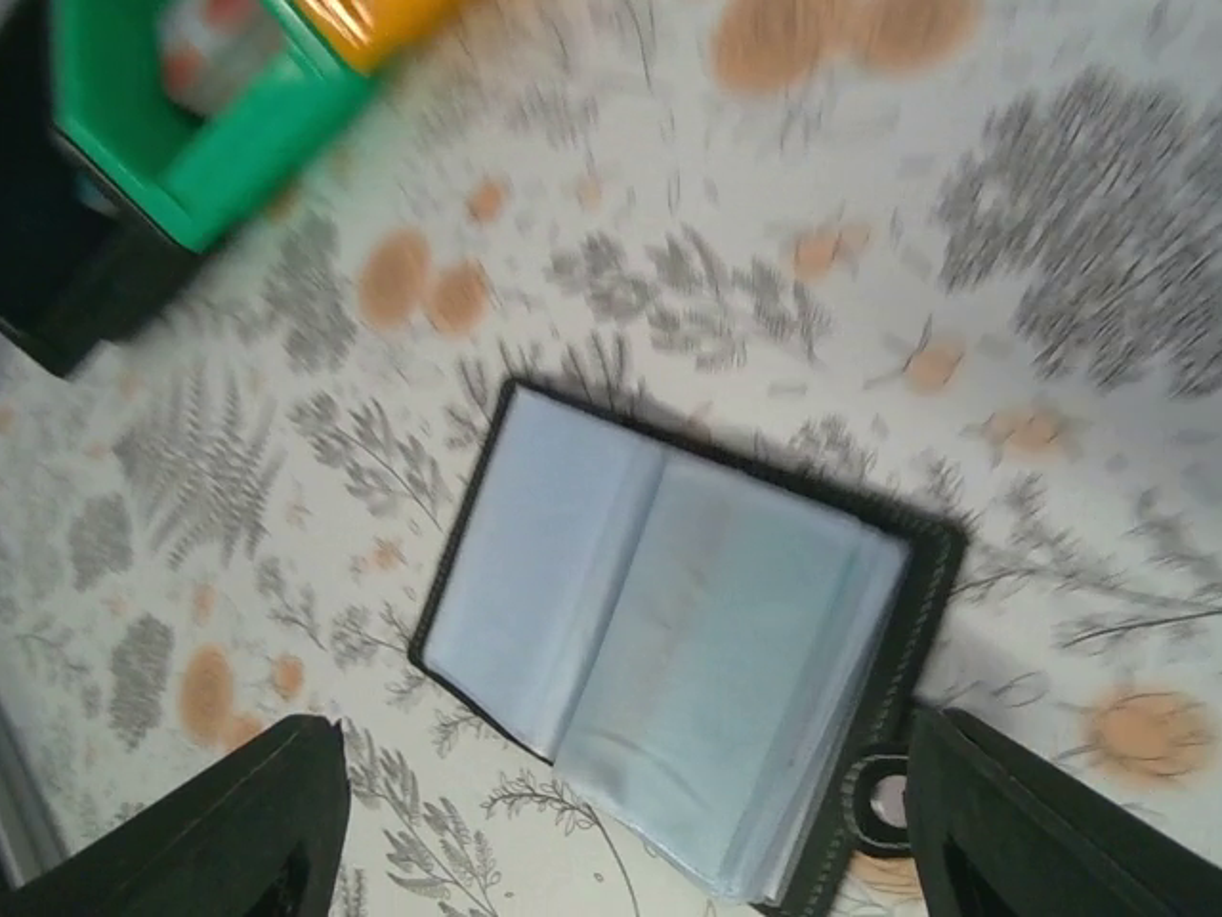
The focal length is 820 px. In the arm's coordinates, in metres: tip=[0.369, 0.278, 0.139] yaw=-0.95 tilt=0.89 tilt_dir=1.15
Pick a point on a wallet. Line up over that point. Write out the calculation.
Wallet: at (678, 621)
Going straight down, the gripper lands at: (913, 735)
Error right in the picture: about -0.054 m
Error up in the picture: about 0.029 m
Picture right, in the arm's axes = (cos(yaw), sin(yaw)) = (cos(-0.95), sin(-0.95)) = (0.582, -0.813)
Picture up, in the arm's axes = (-sin(yaw), cos(yaw)) = (0.813, 0.582)
Move = error right * picture right + error up * picture up = -0.054 * (0.582, -0.813) + 0.029 * (0.813, 0.582) = (-0.008, 0.061) m
New position = tip + move = (0.369, 0.278) + (-0.008, 0.061) = (0.361, 0.339) m
Distance to move = sqrt((-0.008)^2 + 0.061^2) = 0.062 m
Lined up to begin with (within 0.02 m)? 0.062 >= 0.02, so no
